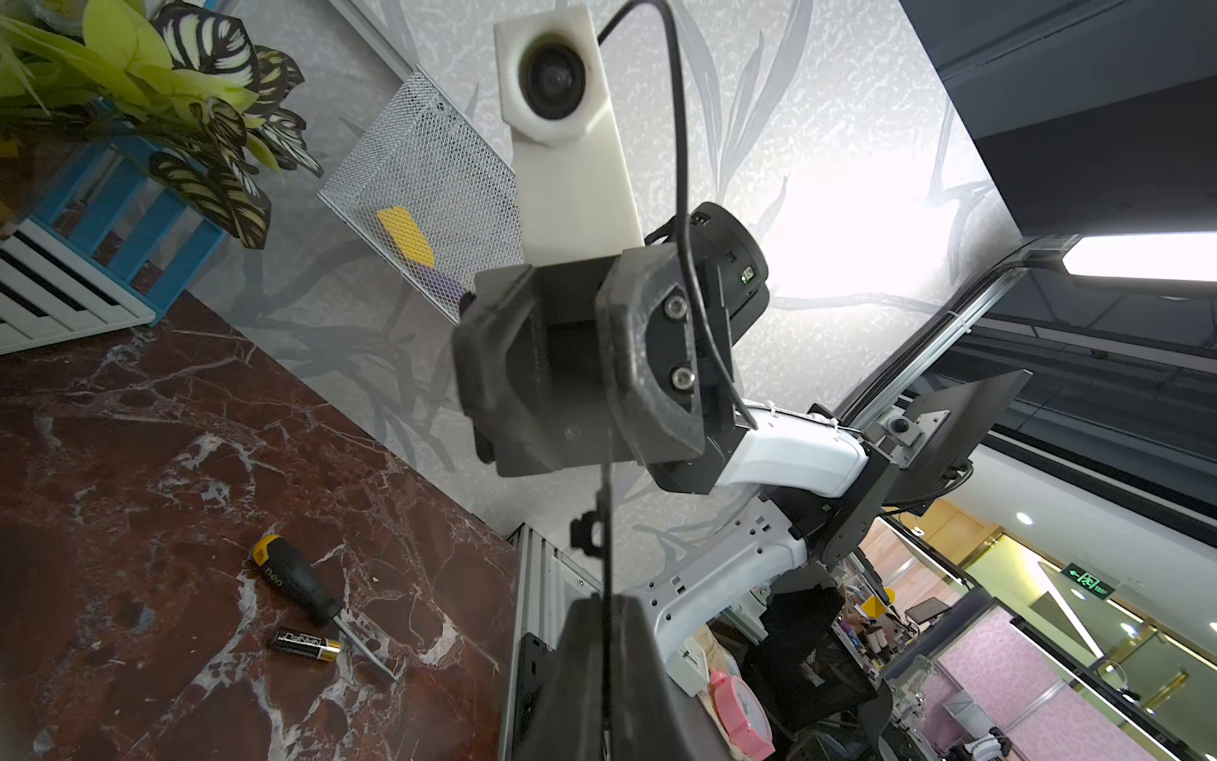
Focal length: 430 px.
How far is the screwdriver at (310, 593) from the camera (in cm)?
35.9
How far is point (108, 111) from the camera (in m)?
0.28
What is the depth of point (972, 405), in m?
0.64
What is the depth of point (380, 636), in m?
0.40
